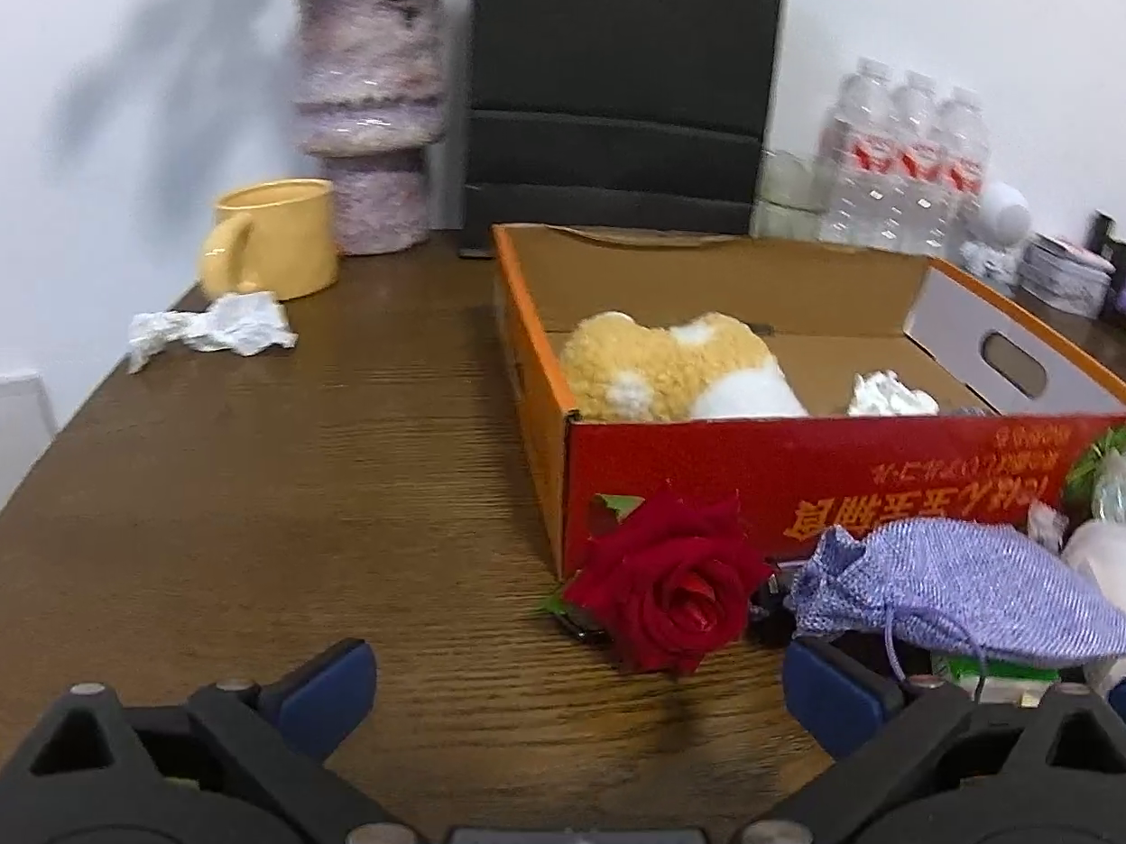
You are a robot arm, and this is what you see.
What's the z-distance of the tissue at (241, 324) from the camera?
roughly 39 cm
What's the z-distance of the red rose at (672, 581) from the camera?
roughly 19 cm
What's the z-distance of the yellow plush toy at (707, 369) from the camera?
roughly 29 cm
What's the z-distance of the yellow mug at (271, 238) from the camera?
roughly 43 cm
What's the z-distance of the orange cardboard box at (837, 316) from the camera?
roughly 46 cm
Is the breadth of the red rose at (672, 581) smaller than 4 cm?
no
